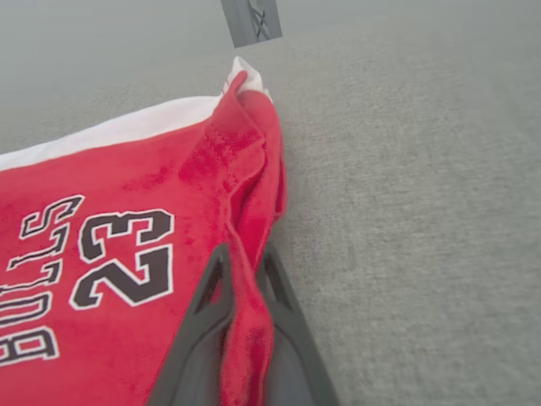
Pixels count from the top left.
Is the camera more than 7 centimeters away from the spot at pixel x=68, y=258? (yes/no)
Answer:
yes
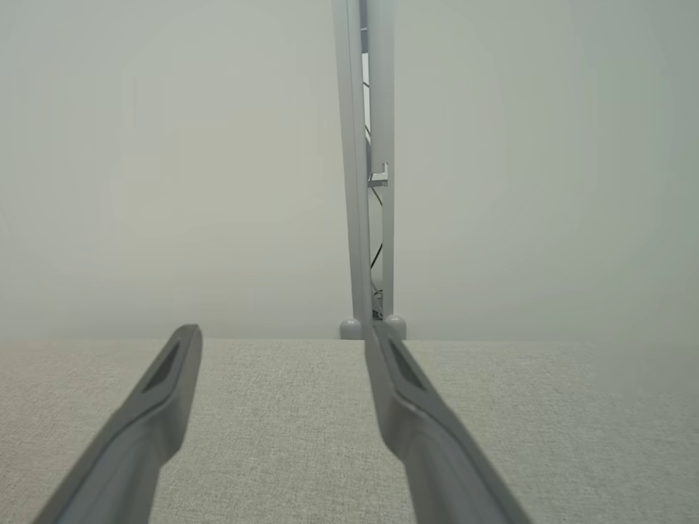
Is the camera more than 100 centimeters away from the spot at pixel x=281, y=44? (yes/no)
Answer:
no
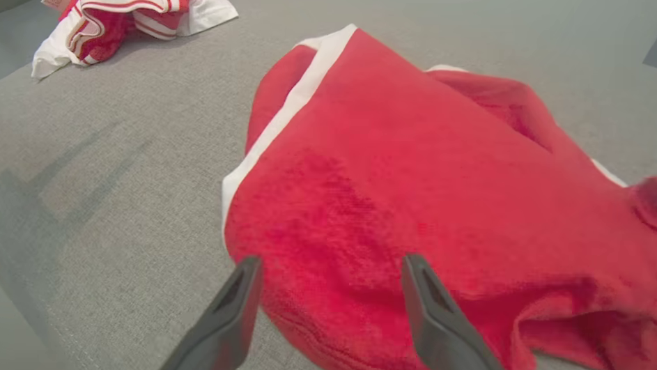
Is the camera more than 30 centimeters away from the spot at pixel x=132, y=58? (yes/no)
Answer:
yes
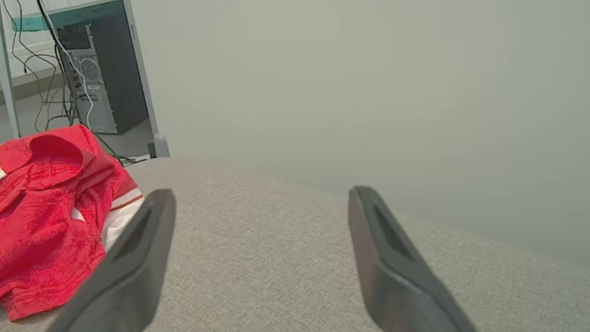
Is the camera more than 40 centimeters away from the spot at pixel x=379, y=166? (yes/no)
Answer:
yes
